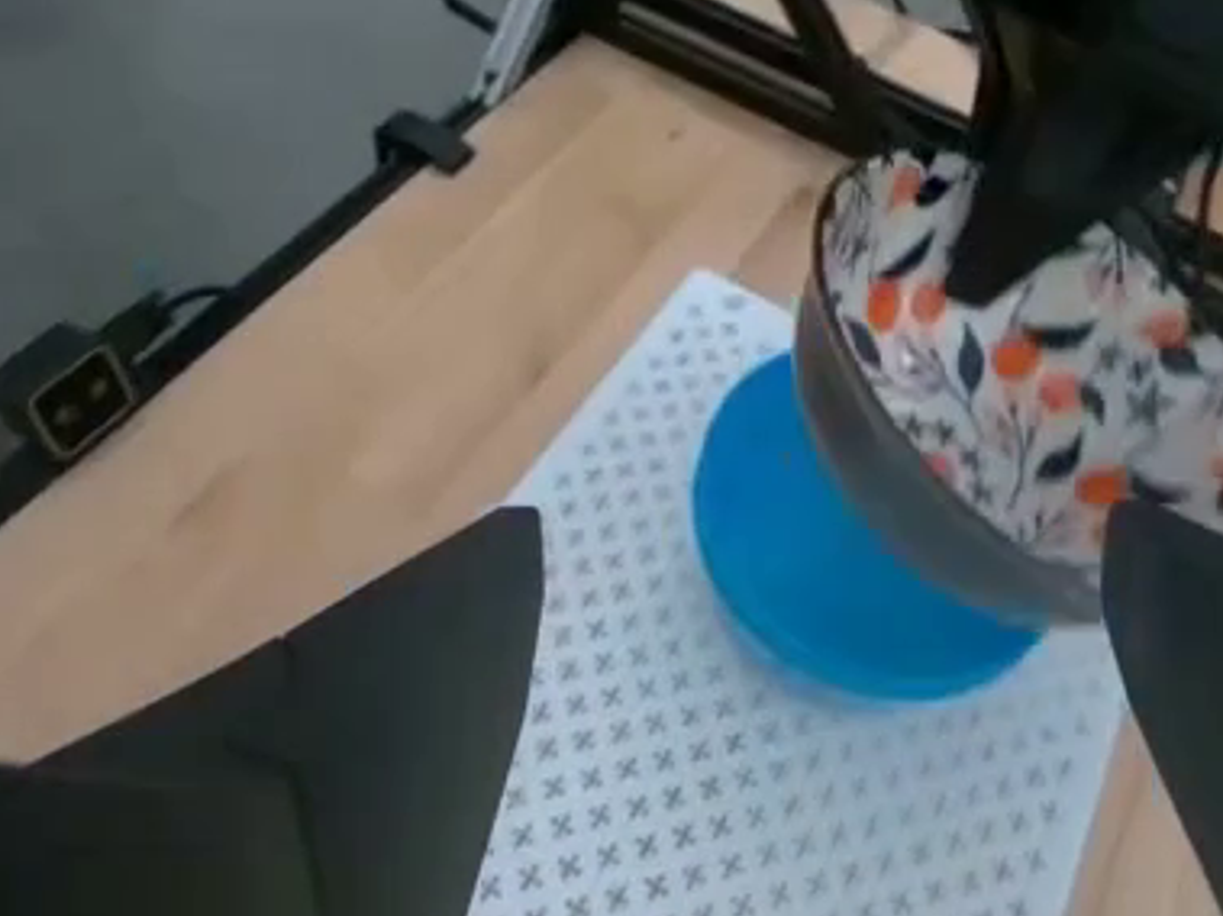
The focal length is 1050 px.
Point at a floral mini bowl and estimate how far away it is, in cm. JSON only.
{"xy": [1050, 404], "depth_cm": 27.3}
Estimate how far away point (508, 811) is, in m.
0.30
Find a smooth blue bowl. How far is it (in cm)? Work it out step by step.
Location: (901, 662)
Opposite edges: (711, 433), (946, 695)
Size in the image = sqrt((946 - 711)**2 + (695 - 433)**2) = 352 px
Actual size ~ 10.3 cm
Distance = focal length * actual size / size in the image = 1050 * 10.3 / 352 = 30.7 cm
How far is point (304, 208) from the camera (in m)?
1.70
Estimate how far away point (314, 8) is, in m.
2.02
